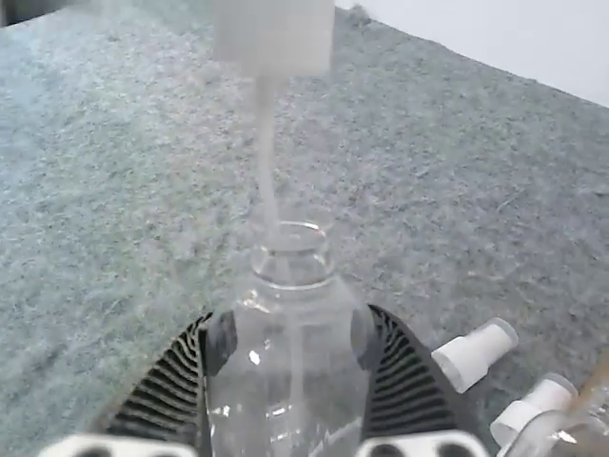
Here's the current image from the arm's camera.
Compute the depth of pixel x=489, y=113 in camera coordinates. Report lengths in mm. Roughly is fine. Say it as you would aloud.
three hundred sixty-six millimetres
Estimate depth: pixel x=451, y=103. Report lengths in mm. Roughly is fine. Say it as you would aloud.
three hundred seventy-four millimetres
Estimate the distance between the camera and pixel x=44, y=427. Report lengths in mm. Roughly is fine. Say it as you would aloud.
two hundred seven millimetres
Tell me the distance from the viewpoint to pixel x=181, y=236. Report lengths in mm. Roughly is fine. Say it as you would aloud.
two hundred seventy-six millimetres
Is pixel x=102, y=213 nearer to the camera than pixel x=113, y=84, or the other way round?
pixel x=102, y=213
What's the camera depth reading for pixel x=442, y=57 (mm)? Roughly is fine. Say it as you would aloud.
four hundred eighteen millimetres
